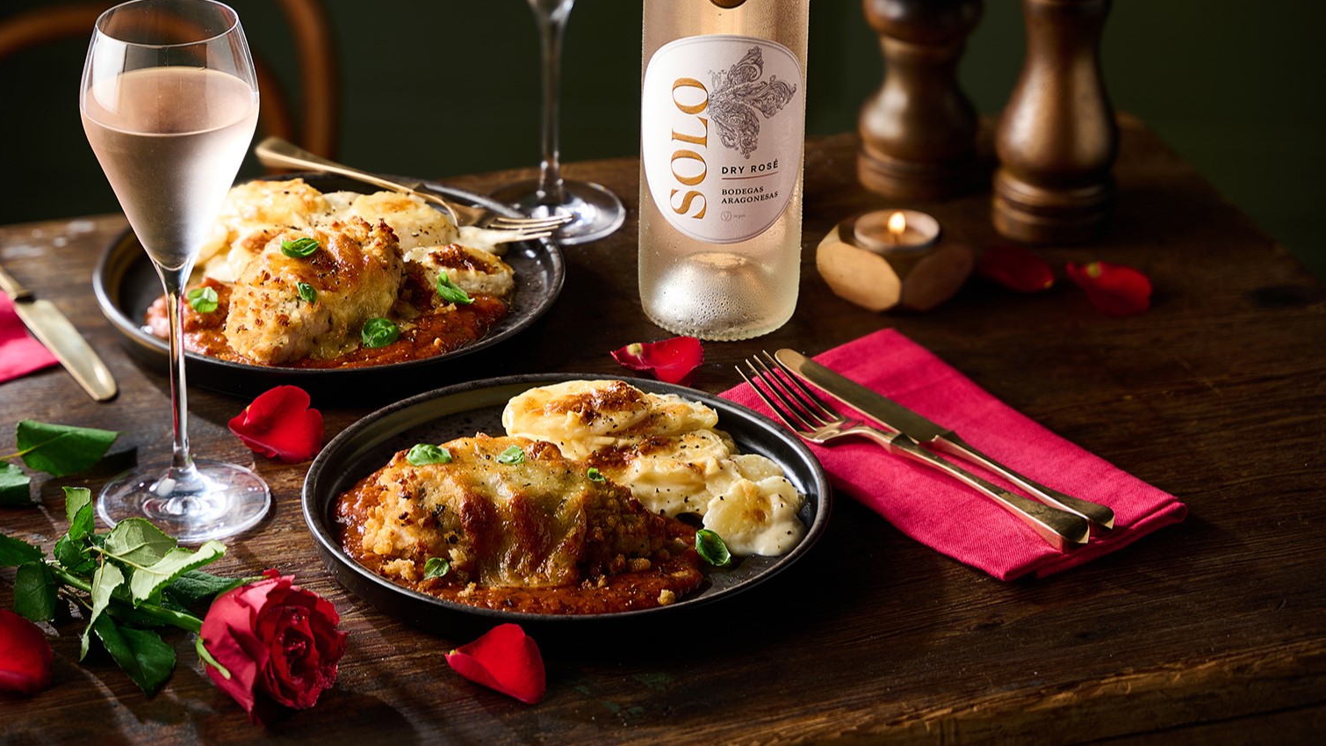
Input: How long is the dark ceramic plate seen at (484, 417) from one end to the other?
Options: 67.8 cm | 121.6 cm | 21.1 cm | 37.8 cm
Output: 21.1 cm
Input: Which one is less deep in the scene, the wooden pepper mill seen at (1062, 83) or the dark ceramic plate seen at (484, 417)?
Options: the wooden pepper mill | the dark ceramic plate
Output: the dark ceramic plate
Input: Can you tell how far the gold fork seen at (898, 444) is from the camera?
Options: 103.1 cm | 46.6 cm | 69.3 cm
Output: 103.1 cm
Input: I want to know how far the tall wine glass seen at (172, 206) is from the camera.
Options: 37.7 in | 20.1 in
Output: 37.7 in
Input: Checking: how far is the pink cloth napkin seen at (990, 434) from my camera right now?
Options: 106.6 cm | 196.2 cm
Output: 106.6 cm
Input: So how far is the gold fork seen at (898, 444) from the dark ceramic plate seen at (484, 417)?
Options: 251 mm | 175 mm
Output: 175 mm
